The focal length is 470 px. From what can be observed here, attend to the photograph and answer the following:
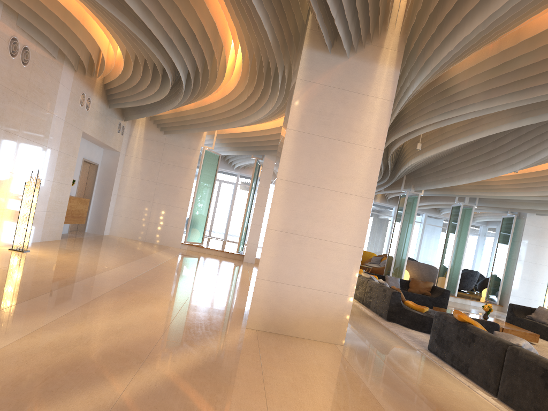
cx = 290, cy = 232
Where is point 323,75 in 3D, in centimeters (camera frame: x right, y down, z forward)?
(41, -194, 585)

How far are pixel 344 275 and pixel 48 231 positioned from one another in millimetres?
7408

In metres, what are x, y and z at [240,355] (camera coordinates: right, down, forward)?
(-0.49, 1.19, 4.61)

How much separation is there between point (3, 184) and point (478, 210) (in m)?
16.3

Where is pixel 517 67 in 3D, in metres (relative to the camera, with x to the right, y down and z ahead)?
(2.75, -2.00, 5.73)

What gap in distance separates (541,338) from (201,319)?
28.1ft

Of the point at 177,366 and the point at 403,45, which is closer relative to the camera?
the point at 177,366

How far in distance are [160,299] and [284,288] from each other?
1825mm

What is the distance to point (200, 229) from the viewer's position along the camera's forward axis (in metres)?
16.2

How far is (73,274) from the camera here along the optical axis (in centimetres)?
702

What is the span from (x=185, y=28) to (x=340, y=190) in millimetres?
3260

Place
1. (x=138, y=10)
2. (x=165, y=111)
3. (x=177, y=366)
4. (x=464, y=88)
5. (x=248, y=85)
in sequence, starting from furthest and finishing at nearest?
(x=165, y=111)
(x=248, y=85)
(x=464, y=88)
(x=138, y=10)
(x=177, y=366)

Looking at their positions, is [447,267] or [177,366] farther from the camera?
[447,267]

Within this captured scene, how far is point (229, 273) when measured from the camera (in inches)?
443

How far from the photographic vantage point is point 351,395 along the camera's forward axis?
13.3ft

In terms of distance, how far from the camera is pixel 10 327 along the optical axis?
403 centimetres

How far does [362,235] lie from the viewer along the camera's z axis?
5.94m

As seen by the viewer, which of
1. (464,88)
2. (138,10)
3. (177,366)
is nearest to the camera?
(177,366)

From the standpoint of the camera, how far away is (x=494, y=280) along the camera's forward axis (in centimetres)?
1716

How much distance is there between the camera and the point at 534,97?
19.9 ft

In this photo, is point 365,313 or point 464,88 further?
point 365,313

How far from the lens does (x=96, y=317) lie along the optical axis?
4.90m

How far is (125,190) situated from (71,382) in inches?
507
